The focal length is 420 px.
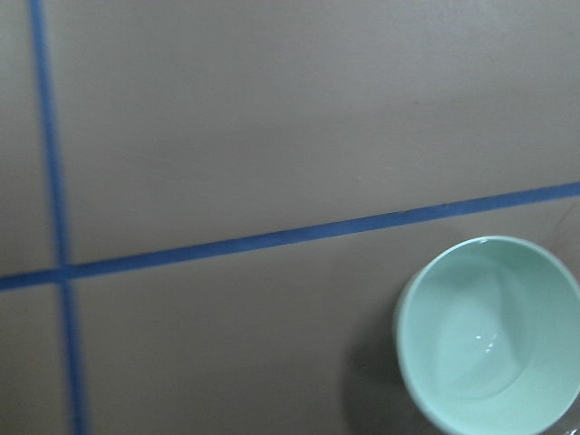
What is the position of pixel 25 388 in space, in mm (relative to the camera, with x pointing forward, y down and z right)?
(271, 109, -171)

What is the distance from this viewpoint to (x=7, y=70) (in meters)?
0.284

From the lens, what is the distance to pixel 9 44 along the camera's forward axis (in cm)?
28.5

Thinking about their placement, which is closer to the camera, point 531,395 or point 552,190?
point 531,395

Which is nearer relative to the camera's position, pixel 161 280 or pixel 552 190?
pixel 161 280

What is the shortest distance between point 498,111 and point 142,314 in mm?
289

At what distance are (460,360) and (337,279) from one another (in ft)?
0.327

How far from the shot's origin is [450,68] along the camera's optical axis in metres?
0.307

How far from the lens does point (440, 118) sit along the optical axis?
304 millimetres

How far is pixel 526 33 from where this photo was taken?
0.314 m

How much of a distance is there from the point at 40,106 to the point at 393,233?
257mm

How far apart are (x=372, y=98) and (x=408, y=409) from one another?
0.218 m

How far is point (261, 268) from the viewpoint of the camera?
0.945 feet

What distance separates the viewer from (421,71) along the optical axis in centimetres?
30.6

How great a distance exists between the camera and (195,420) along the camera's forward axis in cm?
27.8

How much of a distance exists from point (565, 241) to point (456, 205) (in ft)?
0.279

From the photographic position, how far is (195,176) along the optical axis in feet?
0.950

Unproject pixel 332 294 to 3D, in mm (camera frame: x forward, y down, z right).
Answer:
(290, 51, 29)

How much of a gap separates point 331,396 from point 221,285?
0.106m

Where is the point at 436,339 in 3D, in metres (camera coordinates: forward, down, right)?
(0.288, 0.081, 0.100)
